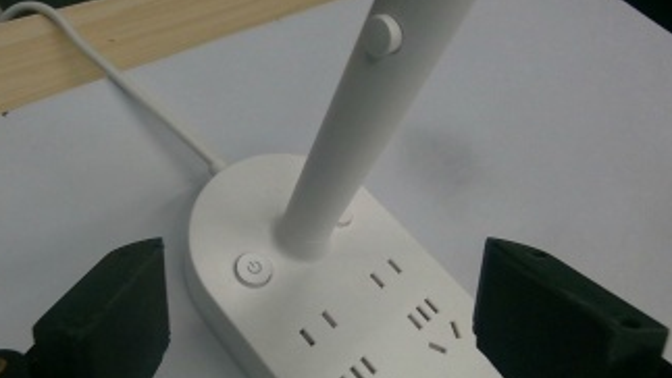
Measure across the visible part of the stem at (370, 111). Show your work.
Real span: about 2.1 cm
Opposite edges: (336, 90), (396, 127)
Apparent span = sqrt((396 - 336)^2 + (127 - 90)^2) = 70 px
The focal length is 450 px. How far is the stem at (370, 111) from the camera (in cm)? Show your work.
Depth = focal length * real span / apparent span = 450 * 2.1 / 70 = 13.5 cm
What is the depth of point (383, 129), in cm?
13.4
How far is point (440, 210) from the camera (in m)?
0.28
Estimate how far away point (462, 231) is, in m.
0.27
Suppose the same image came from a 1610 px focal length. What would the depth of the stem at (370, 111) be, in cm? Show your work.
Depth = focal length * real span / apparent span = 1610 * 2.1 / 70 = 48.3 cm
